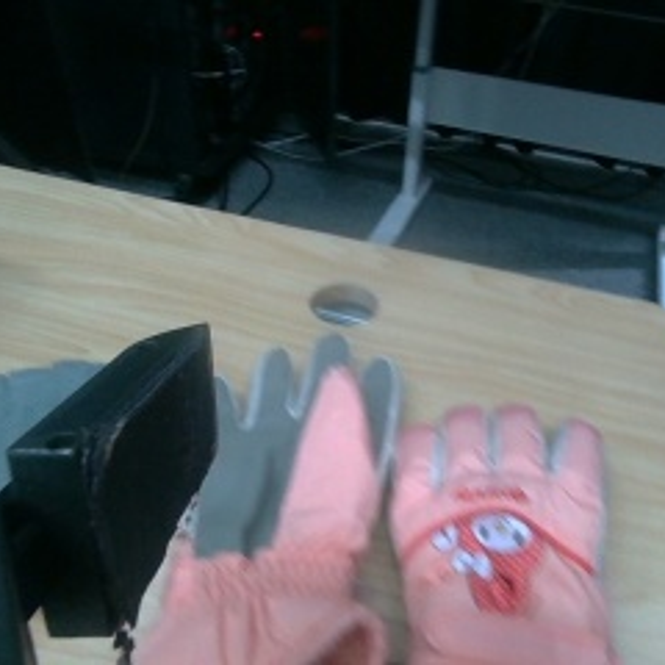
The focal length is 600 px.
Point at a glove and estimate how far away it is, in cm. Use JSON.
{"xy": [497, 519], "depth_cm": 26.0}
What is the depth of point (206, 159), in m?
1.67
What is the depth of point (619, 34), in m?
1.51
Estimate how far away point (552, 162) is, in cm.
204.7
